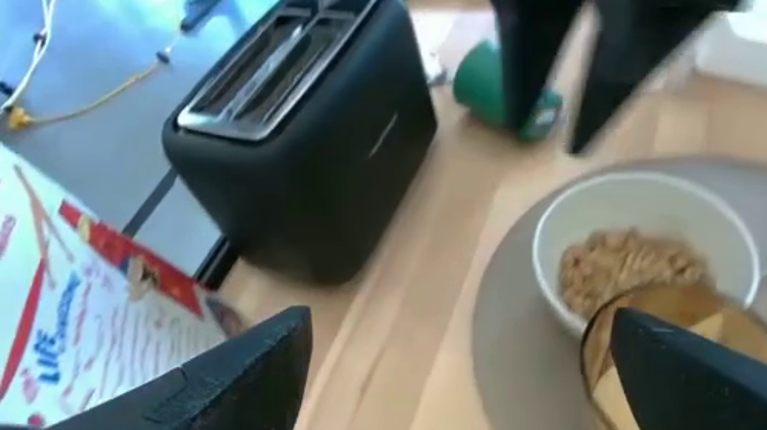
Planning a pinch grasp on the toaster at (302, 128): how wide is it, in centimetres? Best guess: 25.2 cm.
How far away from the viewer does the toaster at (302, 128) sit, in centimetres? I'd say 35.6 cm.
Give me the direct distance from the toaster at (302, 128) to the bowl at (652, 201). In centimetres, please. About 28.2 cm, straight-line.
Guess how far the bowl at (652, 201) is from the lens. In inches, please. The bowl at (652, 201) sits about 15.8 in away.
